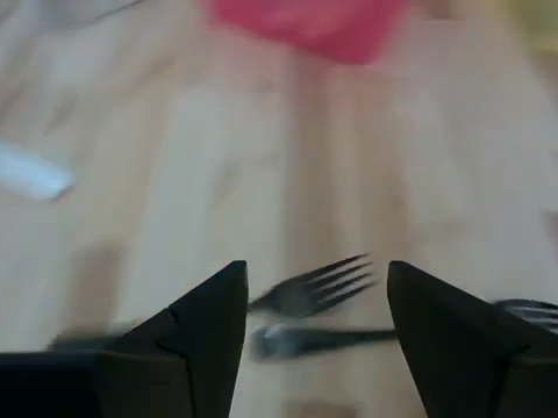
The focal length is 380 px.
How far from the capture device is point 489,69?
32.3 cm

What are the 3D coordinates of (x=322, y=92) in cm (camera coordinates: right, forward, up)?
(3.5, 30.4, 9.4)

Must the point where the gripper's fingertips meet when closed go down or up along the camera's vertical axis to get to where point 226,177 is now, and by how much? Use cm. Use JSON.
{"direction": "up", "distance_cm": 4.2}

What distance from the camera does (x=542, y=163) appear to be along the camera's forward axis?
0.874ft

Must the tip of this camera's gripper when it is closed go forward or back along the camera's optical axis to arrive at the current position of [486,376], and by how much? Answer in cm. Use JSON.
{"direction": "back", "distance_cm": 4.8}

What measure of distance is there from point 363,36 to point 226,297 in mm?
288

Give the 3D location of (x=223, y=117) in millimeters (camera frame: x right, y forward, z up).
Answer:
(-42, 287, 69)

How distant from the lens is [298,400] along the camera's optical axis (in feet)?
0.598

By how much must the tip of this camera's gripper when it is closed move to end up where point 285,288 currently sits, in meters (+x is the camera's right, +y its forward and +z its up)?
(-0.008, 0.103, -0.025)

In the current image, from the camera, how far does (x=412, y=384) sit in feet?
0.611

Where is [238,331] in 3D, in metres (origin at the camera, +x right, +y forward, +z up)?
(-0.010, 0.090, -0.029)

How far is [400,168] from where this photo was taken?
0.262 meters

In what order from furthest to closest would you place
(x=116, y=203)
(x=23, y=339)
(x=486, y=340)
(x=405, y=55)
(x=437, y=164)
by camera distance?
1. (x=405, y=55)
2. (x=437, y=164)
3. (x=116, y=203)
4. (x=23, y=339)
5. (x=486, y=340)

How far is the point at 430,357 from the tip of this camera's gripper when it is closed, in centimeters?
3.8

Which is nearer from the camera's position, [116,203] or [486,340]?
[486,340]

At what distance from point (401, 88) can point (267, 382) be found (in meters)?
0.246

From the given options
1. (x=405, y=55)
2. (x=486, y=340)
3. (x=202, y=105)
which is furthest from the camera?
(x=405, y=55)

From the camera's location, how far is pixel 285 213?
0.241 meters

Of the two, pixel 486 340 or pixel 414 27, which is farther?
pixel 414 27

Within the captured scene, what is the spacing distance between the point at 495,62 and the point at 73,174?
0.354m

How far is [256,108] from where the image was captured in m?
0.293

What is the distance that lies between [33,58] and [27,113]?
2.71 inches

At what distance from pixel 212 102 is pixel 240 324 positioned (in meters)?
0.236

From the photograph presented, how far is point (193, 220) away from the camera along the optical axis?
237mm

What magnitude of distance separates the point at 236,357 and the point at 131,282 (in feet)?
0.477

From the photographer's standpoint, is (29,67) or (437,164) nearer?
(437,164)

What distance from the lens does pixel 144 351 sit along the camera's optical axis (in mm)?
58
